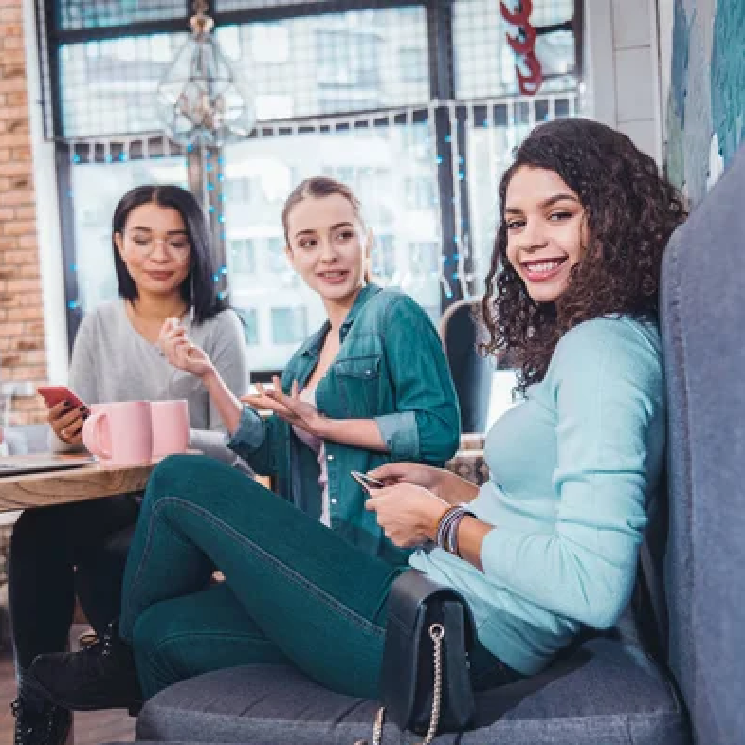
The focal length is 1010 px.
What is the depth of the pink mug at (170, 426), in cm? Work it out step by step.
Edges: (155, 401), (158, 460)
Physical size ~ 10.4 cm
Size in pixels = sqrt((158 - 155)**2 + (460 - 401)**2) = 59 px
Distance from the camera = focal length * physical size / size in pixels = 1010 * 10.4 / 59 = 178.0 cm
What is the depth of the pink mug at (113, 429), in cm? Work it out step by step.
Edges: (82, 433), (151, 433)
Physical size ~ 11.3 cm
Size in pixels = 151 - 82 = 69 px
Distance from the camera = focal length * physical size / size in pixels = 1010 * 11.3 / 69 = 165.4 cm
